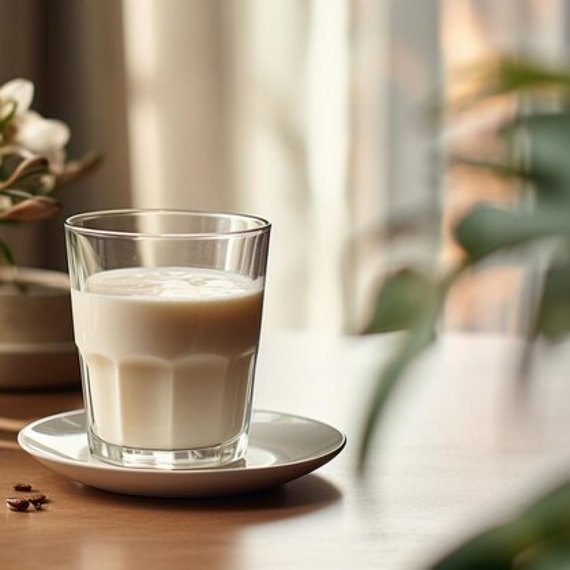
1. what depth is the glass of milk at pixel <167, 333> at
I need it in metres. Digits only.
0.956
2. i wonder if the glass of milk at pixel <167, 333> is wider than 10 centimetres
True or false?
False.
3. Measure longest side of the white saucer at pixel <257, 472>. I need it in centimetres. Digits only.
14.8
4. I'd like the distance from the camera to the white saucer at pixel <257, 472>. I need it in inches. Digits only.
36.9
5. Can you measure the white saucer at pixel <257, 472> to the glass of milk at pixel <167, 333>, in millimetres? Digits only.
75
